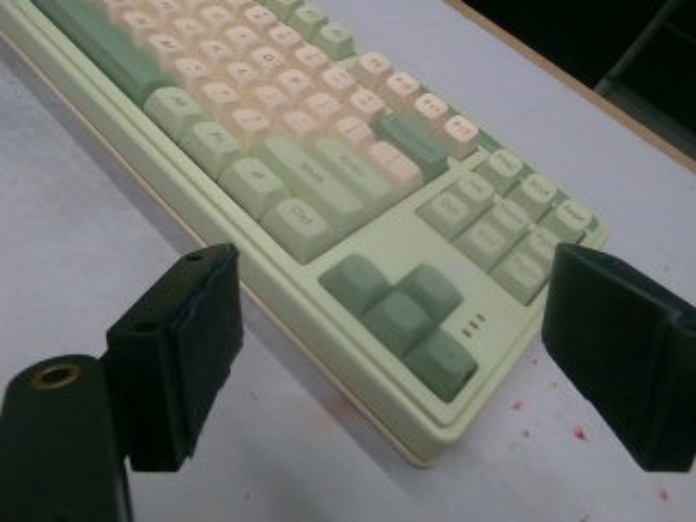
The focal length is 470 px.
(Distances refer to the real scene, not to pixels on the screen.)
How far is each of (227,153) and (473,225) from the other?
101mm

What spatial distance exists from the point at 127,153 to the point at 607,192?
29.4cm

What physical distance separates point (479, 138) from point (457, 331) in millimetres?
116

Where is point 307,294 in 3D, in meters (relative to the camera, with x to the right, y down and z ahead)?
(-0.013, 0.011, 0.156)

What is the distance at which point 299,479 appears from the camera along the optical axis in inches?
5.46

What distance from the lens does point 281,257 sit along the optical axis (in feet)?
0.528

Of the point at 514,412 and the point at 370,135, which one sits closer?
the point at 514,412

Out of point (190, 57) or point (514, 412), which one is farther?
point (190, 57)

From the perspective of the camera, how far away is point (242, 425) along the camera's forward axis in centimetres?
14.3

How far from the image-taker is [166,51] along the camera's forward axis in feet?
0.657

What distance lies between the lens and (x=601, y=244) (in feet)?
0.709

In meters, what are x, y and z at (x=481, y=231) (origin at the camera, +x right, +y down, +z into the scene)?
(0.054, -0.012, 0.189)

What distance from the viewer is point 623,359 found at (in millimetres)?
78

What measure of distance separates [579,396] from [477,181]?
0.327 ft

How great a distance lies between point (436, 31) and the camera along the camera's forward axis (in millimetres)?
400

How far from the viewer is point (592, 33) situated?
1.453 m

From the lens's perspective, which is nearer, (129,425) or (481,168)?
(129,425)

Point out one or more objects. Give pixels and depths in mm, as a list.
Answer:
- green arrow keys (401,316): 151 mm
